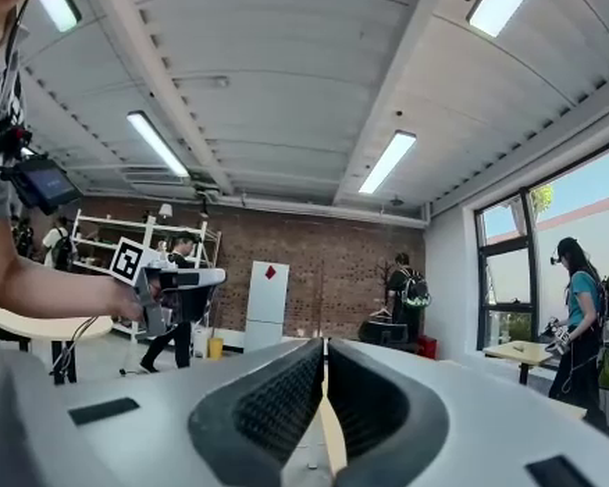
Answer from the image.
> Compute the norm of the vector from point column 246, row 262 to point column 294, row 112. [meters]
2.28 m
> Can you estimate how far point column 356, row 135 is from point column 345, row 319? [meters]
2.63 m
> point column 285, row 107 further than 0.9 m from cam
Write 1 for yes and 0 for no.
1
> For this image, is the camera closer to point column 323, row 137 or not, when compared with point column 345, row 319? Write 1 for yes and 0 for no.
1
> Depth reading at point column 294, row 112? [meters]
1.86 m
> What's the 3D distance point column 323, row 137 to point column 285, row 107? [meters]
0.54 m
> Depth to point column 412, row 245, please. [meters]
3.44 m
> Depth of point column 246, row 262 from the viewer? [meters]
3.30 m
